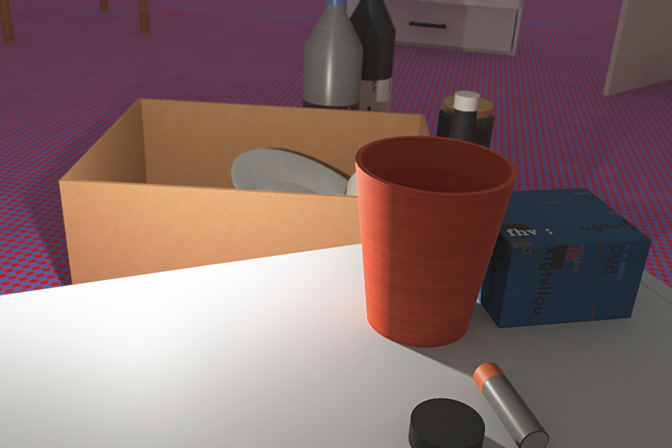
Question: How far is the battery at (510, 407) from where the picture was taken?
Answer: 33.0 cm

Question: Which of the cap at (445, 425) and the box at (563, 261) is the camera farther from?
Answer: The box

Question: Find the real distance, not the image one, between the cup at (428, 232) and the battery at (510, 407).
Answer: 8.9 cm

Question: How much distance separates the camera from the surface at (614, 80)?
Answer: 177.9 cm

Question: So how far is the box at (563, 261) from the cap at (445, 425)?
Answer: 12.9 cm

